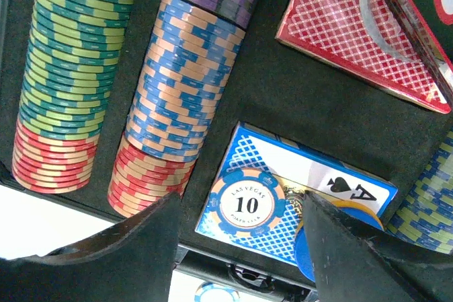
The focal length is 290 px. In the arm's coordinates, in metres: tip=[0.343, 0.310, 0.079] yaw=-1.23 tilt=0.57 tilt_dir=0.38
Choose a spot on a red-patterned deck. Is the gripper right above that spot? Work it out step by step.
Red-patterned deck: at (351, 40)
Spot straight below the gripper: (241, 195)
Offset right in the picture ~ 0.049 m
Offset up in the picture ~ 0.074 m
Picture right, in the arm's axes = (cos(yaw), sin(yaw)) = (cos(-1.23), sin(-1.23)) = (0.334, -0.942)
Picture up, in the arm's axes = (-sin(yaw), cos(yaw)) = (0.942, 0.334)
Move = offset right * picture right + offset up * picture up = 0.049 * (0.334, -0.942) + 0.074 * (0.942, 0.334) = (0.086, -0.021) m
New position = tip + move = (0.343, 0.310) + (0.086, -0.021) = (0.429, 0.289) m
Length of the move = sqrt(0.086**2 + (-0.021)**2) = 0.089 m
Lined up (within 0.02 m)? 0.089 >= 0.02, so no
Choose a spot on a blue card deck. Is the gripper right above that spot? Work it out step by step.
Blue card deck: at (304, 171)
Spot straight below the gripper: (241, 195)
Offset right in the picture ~ 0.031 m
Offset up in the picture ~ 0.013 m
Picture right, in the arm's axes = (cos(yaw), sin(yaw)) = (cos(-1.23), sin(-1.23)) = (0.334, -0.942)
Picture up, in the arm's axes = (-sin(yaw), cos(yaw)) = (0.942, 0.334)
Move = offset right * picture right + offset up * picture up = 0.031 * (0.334, -0.942) + 0.013 * (0.942, 0.334) = (0.023, -0.025) m
New position = tip + move = (0.343, 0.310) + (0.023, -0.025) = (0.366, 0.285) m
Length of the move = sqrt(0.023**2 + (-0.025)**2) = 0.034 m
Lined up (within 0.02 m)? 0.034 >= 0.02, so no
